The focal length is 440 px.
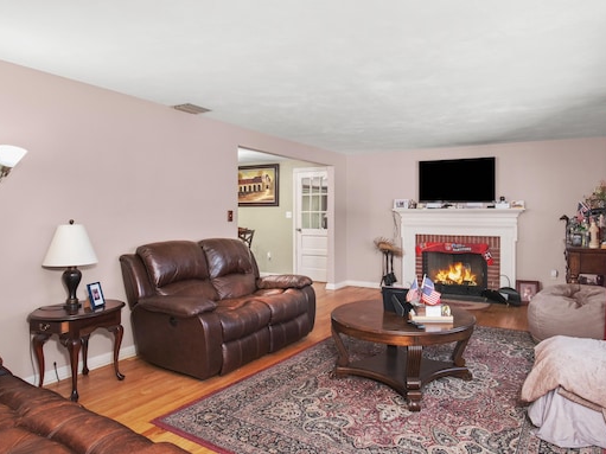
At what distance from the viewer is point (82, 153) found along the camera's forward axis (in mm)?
3528

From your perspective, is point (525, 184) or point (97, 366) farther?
point (525, 184)

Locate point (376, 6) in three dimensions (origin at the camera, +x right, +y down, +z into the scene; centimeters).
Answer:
(37, -110, 218)

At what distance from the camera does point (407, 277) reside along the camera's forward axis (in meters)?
6.95

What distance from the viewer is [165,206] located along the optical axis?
165 inches

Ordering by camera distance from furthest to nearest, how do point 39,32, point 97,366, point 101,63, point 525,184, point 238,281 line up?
point 525,184 → point 238,281 → point 97,366 → point 101,63 → point 39,32

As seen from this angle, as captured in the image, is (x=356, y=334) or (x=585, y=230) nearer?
(x=356, y=334)

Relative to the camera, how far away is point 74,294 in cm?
324

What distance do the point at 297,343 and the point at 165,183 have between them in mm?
1972

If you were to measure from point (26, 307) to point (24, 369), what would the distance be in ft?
1.45

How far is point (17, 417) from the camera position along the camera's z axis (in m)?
1.76

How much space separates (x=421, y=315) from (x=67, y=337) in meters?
2.42

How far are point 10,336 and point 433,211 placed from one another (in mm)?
5420

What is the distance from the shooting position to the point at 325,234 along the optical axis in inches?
301

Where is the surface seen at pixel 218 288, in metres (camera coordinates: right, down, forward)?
(-0.79, 0.58, 4.13)

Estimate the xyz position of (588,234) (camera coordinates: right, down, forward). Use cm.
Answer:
(326, 8, 489)

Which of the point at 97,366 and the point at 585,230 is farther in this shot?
the point at 585,230

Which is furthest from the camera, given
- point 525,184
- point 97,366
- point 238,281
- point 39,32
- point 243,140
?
point 525,184

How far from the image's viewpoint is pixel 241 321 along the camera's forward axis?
3421 millimetres

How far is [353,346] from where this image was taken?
403cm

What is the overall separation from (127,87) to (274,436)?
288cm

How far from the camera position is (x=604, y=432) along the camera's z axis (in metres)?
2.24

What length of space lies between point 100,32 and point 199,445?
2375 mm
